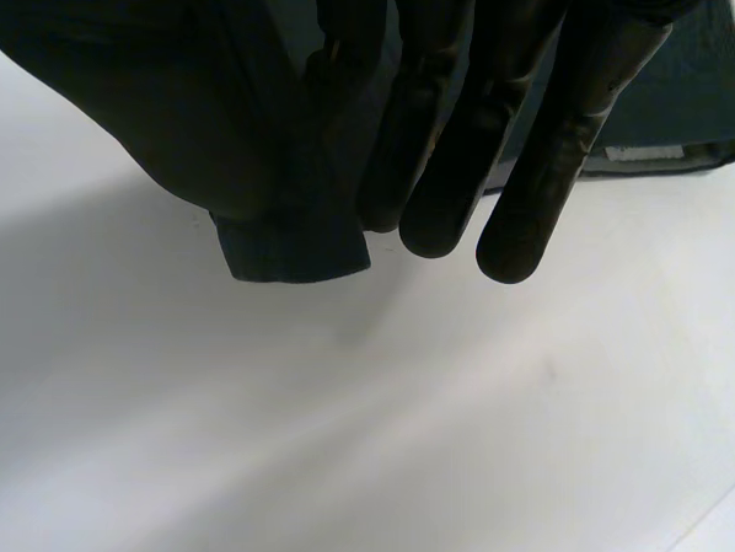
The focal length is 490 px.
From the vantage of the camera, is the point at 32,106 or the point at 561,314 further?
the point at 561,314

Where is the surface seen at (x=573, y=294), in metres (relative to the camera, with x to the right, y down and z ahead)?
(0.110, 0.010, 0.259)

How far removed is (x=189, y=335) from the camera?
0.181 metres

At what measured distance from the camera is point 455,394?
0.726 ft

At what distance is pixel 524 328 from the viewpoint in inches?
9.52

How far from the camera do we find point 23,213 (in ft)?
0.537

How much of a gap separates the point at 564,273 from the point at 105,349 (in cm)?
21.8

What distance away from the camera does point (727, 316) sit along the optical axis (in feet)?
1.018

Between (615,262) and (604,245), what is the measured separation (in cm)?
1.2

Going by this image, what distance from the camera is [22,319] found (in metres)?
0.161

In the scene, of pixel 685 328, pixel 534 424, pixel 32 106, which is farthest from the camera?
pixel 685 328

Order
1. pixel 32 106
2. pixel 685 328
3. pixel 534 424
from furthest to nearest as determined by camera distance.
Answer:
pixel 685 328 > pixel 534 424 > pixel 32 106

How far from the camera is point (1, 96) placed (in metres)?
0.165

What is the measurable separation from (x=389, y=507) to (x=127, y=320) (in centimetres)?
12.9

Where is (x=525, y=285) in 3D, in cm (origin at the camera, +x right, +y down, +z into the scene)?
(8.0, 0.5, 24.6)

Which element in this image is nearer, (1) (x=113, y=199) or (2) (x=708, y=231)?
(1) (x=113, y=199)

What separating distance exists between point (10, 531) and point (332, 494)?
0.360 feet

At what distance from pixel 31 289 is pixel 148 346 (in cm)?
4.3

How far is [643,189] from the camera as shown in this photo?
0.295m

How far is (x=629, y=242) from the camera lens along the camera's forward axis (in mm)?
283

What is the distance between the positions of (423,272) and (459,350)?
0.040 m

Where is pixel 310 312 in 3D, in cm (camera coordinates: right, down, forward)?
(-2.3, 1.5, 19.9)

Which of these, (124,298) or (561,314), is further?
(561,314)
